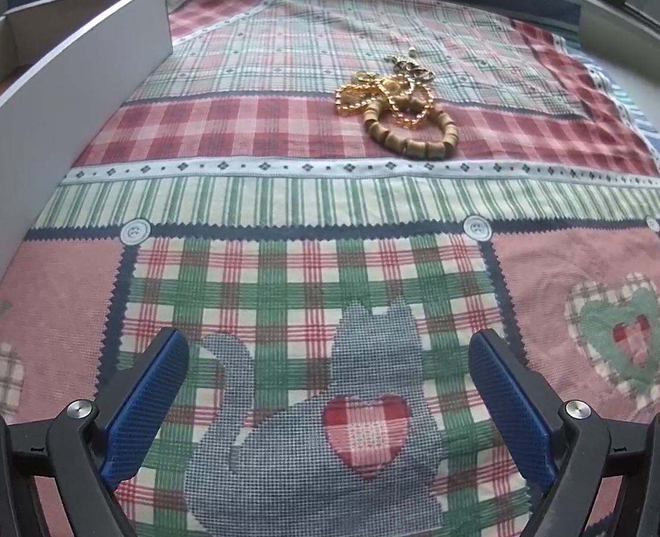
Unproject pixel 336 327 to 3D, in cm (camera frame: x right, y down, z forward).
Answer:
(0.4, 3.3, 20.6)

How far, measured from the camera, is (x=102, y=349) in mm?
181

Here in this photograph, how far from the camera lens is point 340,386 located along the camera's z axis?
0.188 meters

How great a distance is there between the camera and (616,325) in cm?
21.3

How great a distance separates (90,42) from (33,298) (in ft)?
0.702

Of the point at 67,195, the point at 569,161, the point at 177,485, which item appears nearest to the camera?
the point at 177,485

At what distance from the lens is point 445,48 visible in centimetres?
40.6

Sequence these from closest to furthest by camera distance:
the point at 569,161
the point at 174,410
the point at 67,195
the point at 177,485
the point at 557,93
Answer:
the point at 177,485 → the point at 174,410 → the point at 67,195 → the point at 569,161 → the point at 557,93

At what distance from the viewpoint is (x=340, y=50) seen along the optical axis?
14.80 inches

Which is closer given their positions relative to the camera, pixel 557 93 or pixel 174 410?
pixel 174 410

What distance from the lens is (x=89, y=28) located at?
0.686 ft

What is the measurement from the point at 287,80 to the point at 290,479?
0.335 meters

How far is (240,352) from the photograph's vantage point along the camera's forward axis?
0.633ft

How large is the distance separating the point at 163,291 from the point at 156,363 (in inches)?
4.91

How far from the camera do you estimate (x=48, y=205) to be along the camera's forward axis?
23.0 cm

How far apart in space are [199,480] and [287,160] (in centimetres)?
22.4

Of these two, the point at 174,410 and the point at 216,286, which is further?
the point at 216,286

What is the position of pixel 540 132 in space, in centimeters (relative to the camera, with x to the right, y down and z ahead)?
(22.8, -14.0, 32.9)

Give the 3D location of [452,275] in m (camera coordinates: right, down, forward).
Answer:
(0.078, 0.006, 0.226)

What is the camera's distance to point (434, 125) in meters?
0.313

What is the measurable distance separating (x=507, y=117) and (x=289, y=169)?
0.807 feet

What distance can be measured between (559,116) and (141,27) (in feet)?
1.586

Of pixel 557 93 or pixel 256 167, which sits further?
pixel 557 93
